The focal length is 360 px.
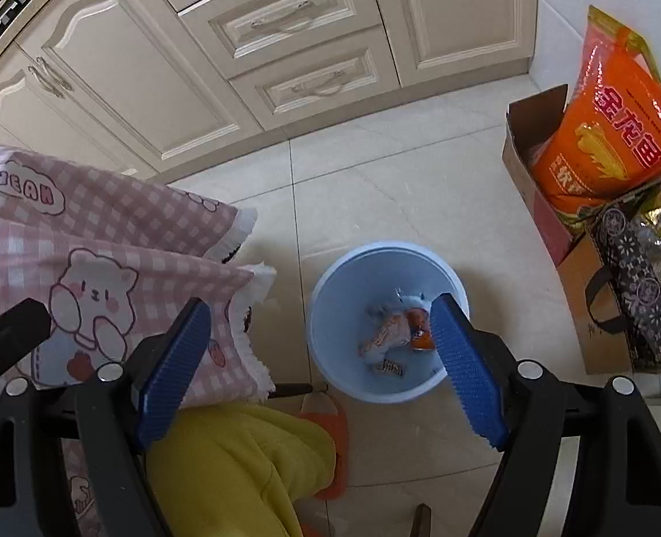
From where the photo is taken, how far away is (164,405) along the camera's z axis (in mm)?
77

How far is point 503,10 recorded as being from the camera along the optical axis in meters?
0.610

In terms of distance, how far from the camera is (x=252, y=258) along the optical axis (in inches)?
37.00

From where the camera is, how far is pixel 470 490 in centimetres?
60.0

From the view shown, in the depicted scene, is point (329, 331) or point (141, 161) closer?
point (329, 331)

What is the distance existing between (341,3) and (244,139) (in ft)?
1.658

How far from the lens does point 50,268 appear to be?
0.610 feet

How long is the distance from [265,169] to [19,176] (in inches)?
32.80

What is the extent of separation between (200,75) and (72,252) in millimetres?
704

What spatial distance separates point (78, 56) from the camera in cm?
57.4

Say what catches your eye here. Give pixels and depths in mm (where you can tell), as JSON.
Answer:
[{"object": "dark patterned bag", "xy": [652, 290]}, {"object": "orange slipper", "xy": [341, 466]}, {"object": "orange-and-white bag", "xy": [384, 333], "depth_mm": 717}]

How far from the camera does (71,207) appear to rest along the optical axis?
0.897ft

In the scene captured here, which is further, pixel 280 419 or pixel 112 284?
pixel 280 419

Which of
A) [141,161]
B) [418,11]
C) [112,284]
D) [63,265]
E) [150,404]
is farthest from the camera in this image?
[141,161]

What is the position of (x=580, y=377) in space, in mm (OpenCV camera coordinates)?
(524, 258, 598)

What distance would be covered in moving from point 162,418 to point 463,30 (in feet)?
3.033

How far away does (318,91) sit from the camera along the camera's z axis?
2.740 feet

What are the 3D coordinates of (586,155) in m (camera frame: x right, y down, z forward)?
(0.471, -0.182, 0.503)
